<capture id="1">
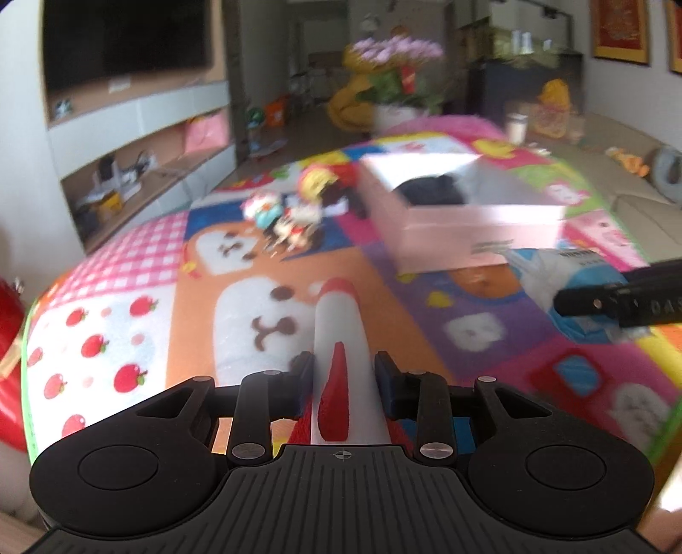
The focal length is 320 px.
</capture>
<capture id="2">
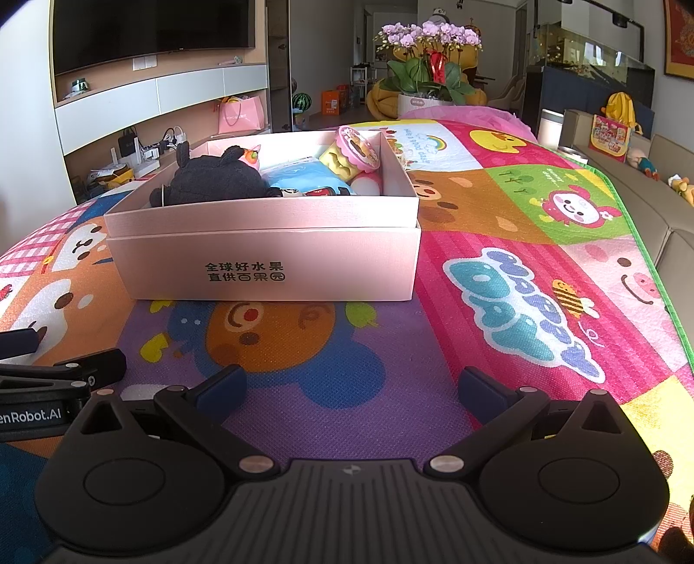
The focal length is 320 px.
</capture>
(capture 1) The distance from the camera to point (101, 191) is one hundred ten centimetres.
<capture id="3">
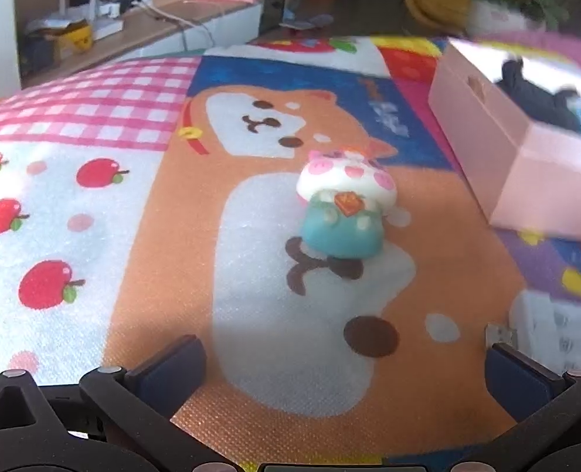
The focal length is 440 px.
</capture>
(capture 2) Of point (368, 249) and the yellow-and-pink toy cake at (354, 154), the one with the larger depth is the yellow-and-pink toy cake at (354, 154).
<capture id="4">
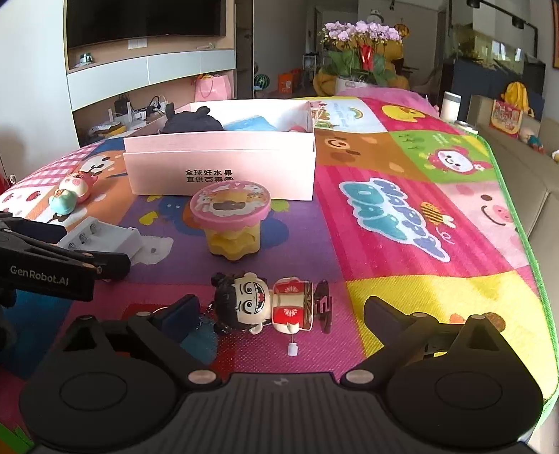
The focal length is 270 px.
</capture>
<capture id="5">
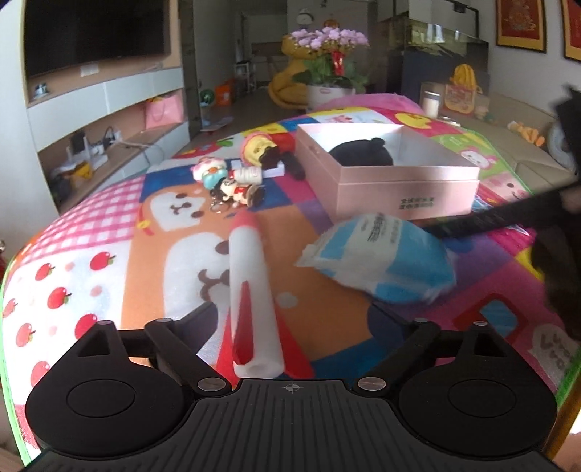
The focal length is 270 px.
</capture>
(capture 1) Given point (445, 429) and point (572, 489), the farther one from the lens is point (445, 429).
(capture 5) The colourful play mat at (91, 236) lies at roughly twenty-seven centimetres from the camera.
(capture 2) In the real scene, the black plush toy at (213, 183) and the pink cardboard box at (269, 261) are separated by nine centimetres, point to point.
